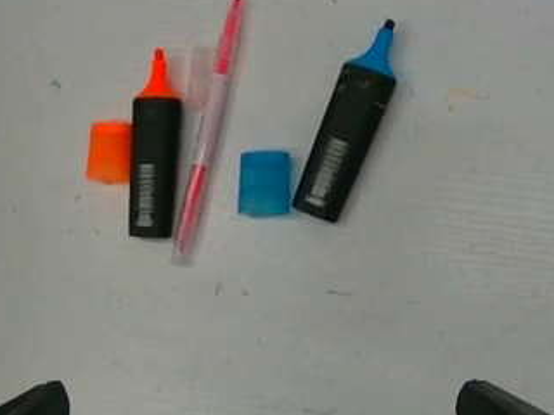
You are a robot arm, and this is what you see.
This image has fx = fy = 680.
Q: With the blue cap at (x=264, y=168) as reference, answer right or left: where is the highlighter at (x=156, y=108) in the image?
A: left
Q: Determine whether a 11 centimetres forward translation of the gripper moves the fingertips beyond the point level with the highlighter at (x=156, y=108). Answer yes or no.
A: no
